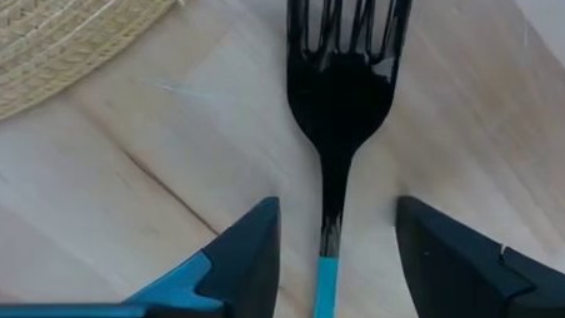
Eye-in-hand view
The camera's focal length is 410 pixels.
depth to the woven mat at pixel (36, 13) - 9.8 cm
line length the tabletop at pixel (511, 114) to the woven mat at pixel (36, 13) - 11.6 cm
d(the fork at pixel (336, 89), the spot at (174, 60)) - 4.0 cm
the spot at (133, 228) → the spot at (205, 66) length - 5.5 cm
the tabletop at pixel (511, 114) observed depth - 9.6 cm
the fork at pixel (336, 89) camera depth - 9.7 cm
